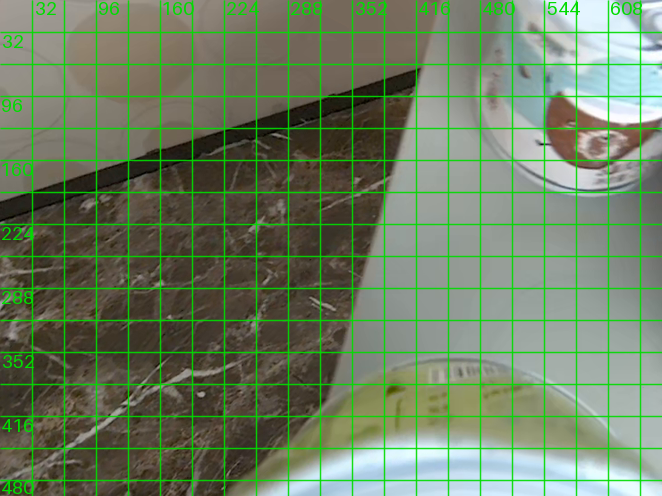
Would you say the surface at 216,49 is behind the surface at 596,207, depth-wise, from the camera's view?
yes
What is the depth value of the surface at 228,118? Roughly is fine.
The distance from the camera to the surface at 228,118 comes out to 68 cm.
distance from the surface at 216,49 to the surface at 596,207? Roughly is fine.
The surface at 596,207 lies at a distance from the surface at 216,49 of about 49 cm.
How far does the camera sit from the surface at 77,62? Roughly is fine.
Measured from the camera, the surface at 77,62 is 57 cm away.
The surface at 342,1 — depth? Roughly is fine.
The range from the camera to the surface at 342,1 is 60 cm.
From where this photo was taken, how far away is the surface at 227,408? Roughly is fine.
The distance between the lens and the surface at 227,408 is 53 cm.
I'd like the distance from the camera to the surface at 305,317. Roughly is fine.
The estimated depth of the surface at 305,317 from the camera is 56 cm.
